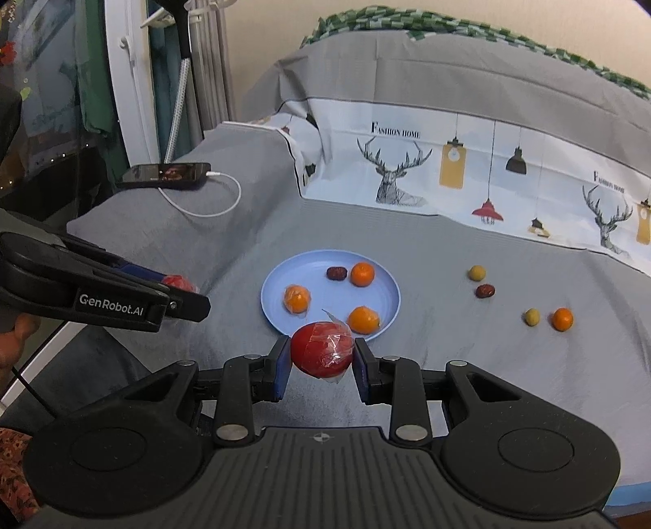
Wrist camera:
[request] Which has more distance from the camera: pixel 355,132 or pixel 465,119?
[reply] Pixel 355,132 sits farther back.
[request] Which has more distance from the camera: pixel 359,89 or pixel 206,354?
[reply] Pixel 359,89 sits farther back.
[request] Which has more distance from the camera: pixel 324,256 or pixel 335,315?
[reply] Pixel 324,256 sits farther back.
